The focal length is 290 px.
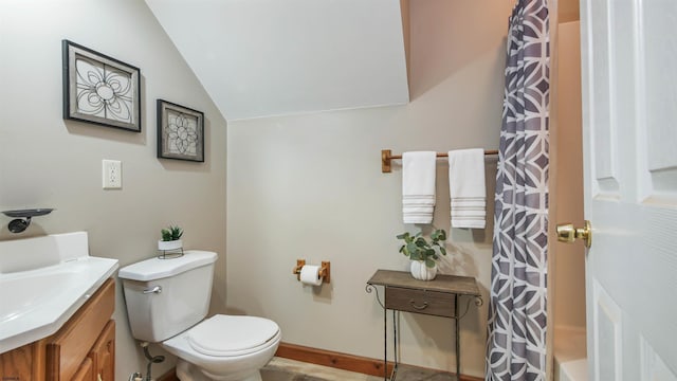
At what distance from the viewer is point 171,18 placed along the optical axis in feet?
5.24

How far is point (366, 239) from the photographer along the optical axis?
6.02 ft

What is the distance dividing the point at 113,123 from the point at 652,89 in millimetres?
1737

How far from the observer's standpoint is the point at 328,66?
5.62ft

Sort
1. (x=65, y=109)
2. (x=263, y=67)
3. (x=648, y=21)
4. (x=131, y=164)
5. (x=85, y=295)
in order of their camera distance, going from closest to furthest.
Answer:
1. (x=648, y=21)
2. (x=85, y=295)
3. (x=65, y=109)
4. (x=131, y=164)
5. (x=263, y=67)

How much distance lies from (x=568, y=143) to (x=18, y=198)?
7.86 feet

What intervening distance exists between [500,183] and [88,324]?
167cm

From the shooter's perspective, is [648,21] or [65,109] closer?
[648,21]

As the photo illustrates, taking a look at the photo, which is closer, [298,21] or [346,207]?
[298,21]

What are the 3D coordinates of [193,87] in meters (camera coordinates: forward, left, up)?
(1.84, 0.91, 0.65)

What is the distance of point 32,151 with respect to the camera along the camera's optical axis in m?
1.09

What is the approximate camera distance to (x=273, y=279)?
6.70 ft

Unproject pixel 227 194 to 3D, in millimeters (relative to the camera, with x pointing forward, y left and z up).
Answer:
(2152, 811, -27)

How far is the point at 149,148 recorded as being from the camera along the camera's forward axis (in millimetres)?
1550

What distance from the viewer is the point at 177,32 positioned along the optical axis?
5.43ft

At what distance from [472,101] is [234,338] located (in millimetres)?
1749

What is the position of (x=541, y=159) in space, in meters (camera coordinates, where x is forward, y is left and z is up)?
(1.22, -0.84, 0.13)

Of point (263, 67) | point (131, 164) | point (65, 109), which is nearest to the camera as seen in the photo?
point (65, 109)

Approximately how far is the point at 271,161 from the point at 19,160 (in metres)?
1.21

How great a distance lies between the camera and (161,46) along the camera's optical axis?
1622 millimetres

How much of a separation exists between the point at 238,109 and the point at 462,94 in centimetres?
147

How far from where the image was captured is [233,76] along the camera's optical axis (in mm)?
1867

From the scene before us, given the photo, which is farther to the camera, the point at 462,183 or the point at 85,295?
the point at 462,183
